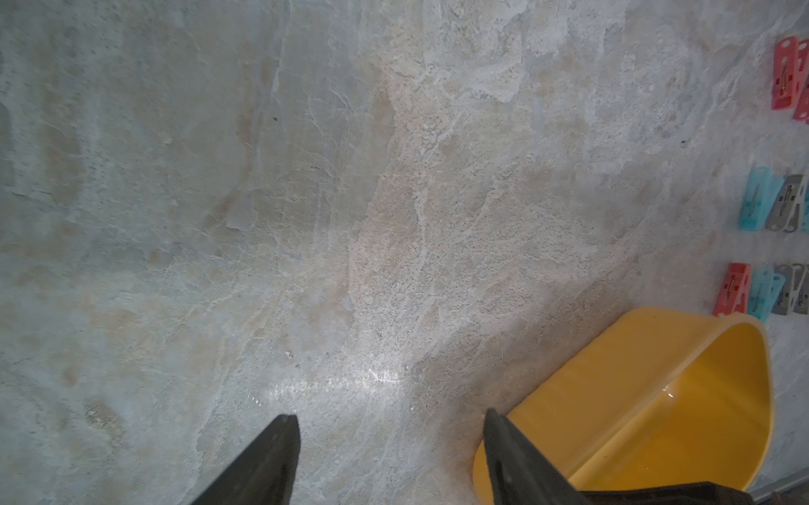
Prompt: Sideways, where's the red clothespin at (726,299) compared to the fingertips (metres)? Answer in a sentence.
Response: The side offset from the fingertips to the red clothespin at (726,299) works out to 0.342 metres right.

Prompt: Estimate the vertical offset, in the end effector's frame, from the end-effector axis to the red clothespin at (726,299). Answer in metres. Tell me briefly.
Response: Move 0.075 metres down.

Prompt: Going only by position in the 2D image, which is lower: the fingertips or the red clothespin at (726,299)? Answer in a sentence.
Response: In the 2D image, the fingertips appear lower than the red clothespin at (726,299).

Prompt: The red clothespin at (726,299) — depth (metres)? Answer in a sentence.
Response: The depth at the red clothespin at (726,299) is 0.291 metres.

